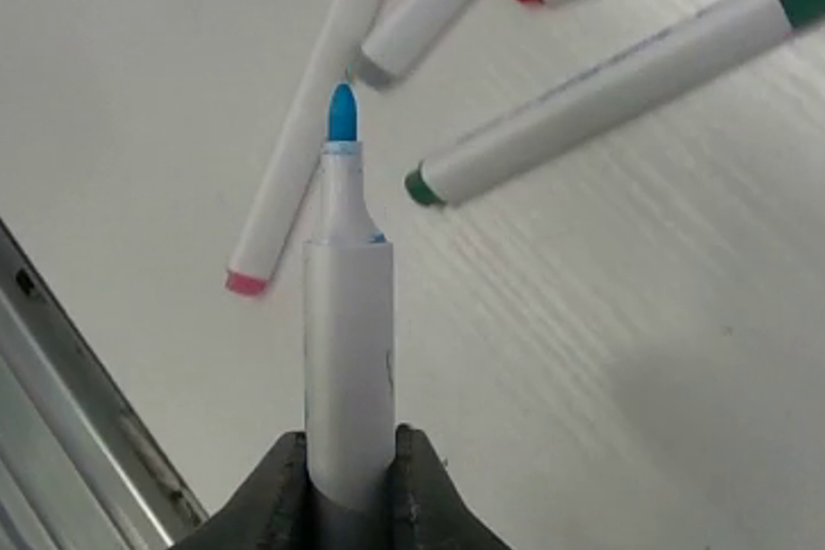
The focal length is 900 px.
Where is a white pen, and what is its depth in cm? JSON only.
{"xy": [346, 257], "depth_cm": 11.6}
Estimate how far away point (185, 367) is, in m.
0.274
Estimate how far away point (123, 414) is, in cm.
29.3
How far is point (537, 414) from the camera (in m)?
0.214
